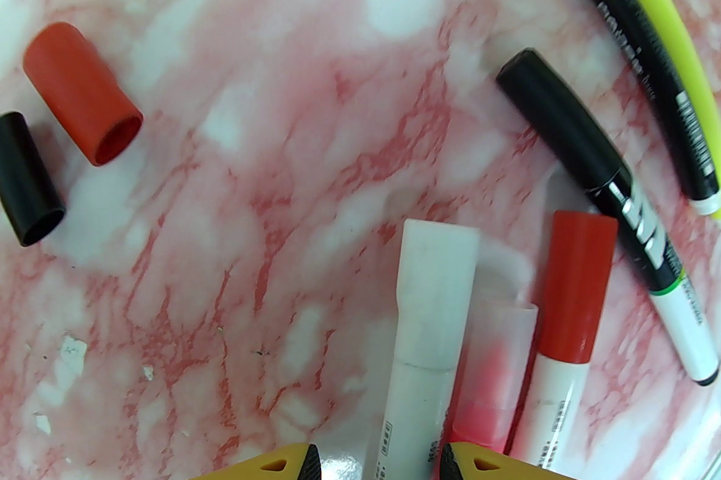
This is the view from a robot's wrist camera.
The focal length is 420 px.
What about the white-capped pen @ column 429, row 307, within 50 mm of the jaw tips?
yes

sideways offset the black-capped marker @ column 578, row 139 vs gripper
No need to be exact. Tell me briefly.
Estimate: 56 mm to the right.

Please estimate how far the pink highlighter @ column 496, row 369 lies ahead of the gripper tips along its pointing axis. No need to be exact. Tell me briefly.
11 mm.

left or right of the jaws: the yellow pen @ column 682, row 47
Answer in a sentence.
That's right.

How far across, left or right, is the black pen @ column 652, row 65 from the jaws? No need to be exact. Answer in a sentence.
It comes to 94 mm to the right.

From the jaws, how far left or right is the loose red cap @ column 81, row 93? No need to be exact. Tell me briefly.
56 mm to the left.

For the next grasp on the red-capped marker @ column 575, row 284, shift left or shift right? Tell me briefly.
Right for the red-capped marker @ column 575, row 284.

